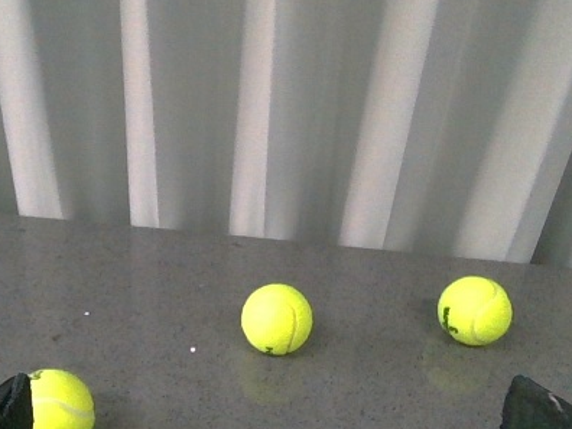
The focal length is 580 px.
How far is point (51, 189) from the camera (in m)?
0.766
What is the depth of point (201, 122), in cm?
69.5
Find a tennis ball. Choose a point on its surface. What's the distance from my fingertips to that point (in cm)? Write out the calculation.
Where the fingertips would meet: pixel (260, 400), depth ≈ 10.2 cm
Tennis ball: pixel (475, 309), depth ≈ 55.2 cm
Forward = object depth - fingertip depth = 55.2 - 10.2 = 45.0 cm
Right of the fingertips ≈ 24.7 cm
Down from the fingertips ≈ 0.9 cm
Distance = √(forward² + right² + down²) = √(45.0² + 24.7² + 0.9²) = 51.3 cm
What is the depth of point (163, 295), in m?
0.635
